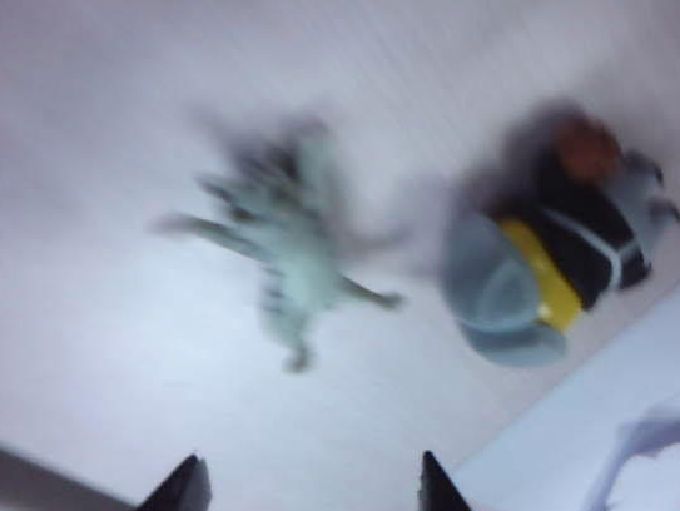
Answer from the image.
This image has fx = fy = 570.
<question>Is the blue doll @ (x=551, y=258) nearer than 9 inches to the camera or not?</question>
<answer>yes</answer>
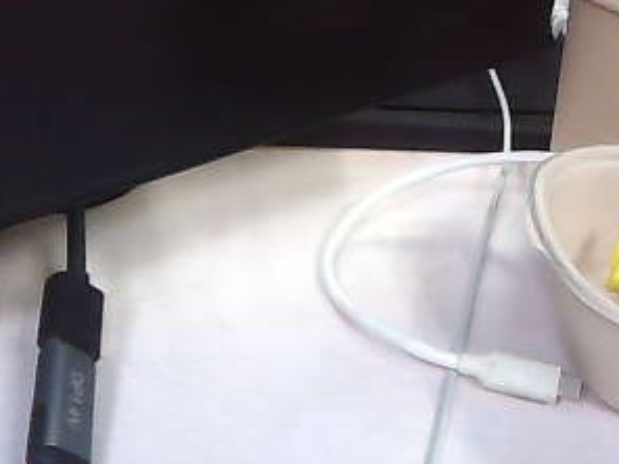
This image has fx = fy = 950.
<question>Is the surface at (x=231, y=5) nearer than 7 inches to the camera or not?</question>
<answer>no</answer>
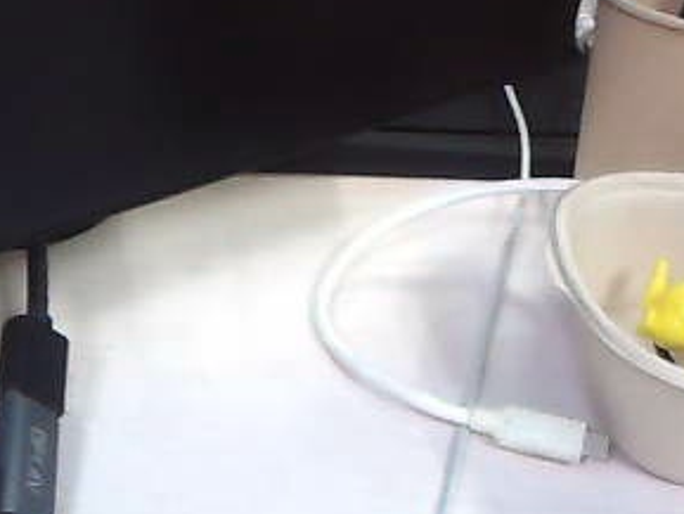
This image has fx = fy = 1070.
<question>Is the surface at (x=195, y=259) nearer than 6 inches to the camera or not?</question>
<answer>no</answer>
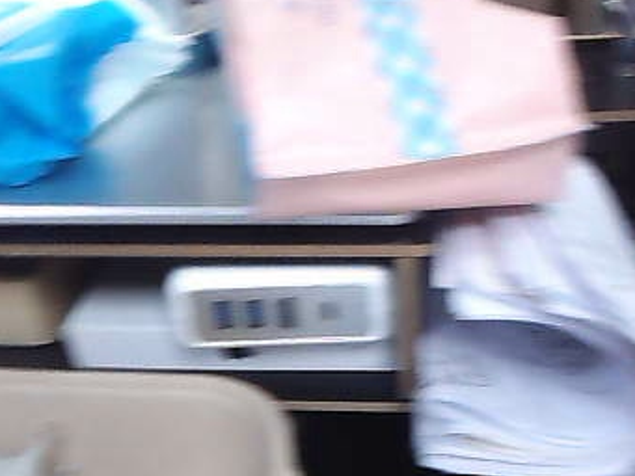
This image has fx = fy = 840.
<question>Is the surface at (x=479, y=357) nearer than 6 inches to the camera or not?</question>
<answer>no</answer>
